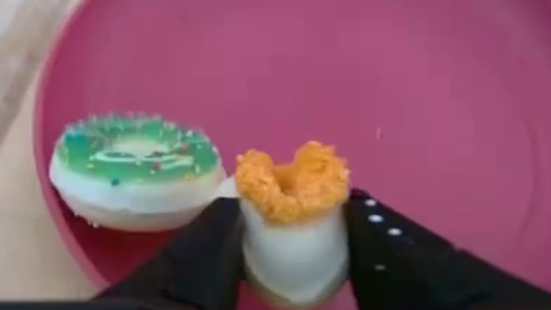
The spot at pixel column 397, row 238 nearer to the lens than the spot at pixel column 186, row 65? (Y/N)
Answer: Y
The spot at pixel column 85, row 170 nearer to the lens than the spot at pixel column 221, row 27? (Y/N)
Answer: Y
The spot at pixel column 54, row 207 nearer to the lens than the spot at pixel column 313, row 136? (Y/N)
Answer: Y
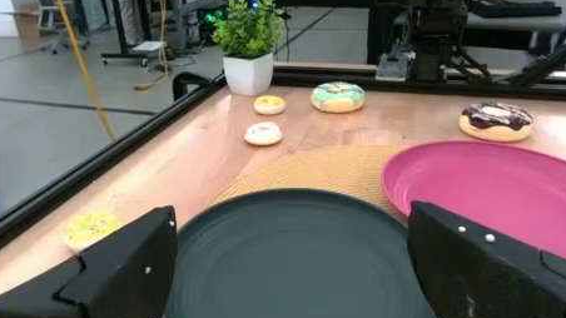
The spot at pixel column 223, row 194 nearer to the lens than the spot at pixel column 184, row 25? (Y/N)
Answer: Y
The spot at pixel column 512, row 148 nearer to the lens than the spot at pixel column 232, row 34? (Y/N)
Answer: Y
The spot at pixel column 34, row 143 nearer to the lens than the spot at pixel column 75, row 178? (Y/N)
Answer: N
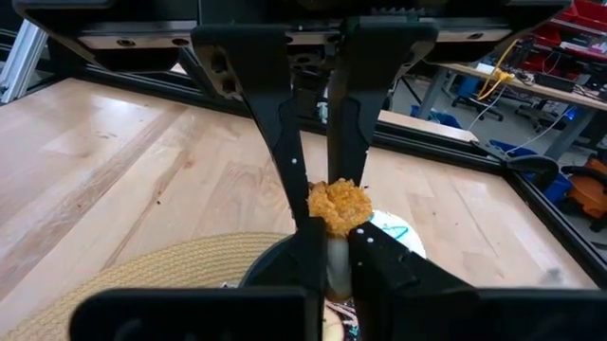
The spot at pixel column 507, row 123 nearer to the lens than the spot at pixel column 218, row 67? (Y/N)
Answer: N
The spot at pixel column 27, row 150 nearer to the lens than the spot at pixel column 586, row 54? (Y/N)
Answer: Y
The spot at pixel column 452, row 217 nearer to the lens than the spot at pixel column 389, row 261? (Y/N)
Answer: N
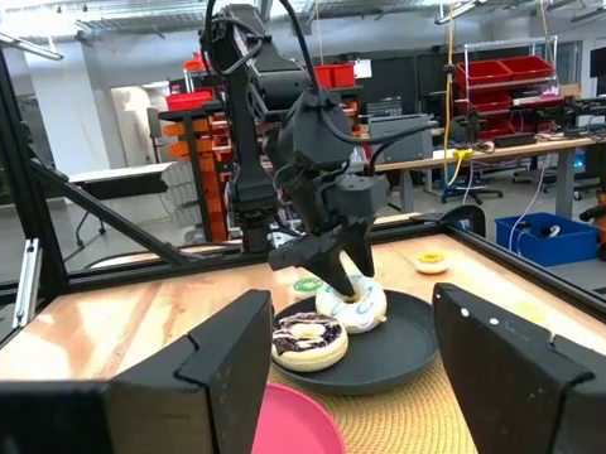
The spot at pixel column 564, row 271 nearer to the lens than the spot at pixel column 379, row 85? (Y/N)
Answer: Y
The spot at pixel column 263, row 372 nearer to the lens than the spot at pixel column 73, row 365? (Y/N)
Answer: Y
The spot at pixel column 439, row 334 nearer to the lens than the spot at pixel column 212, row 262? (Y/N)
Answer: Y
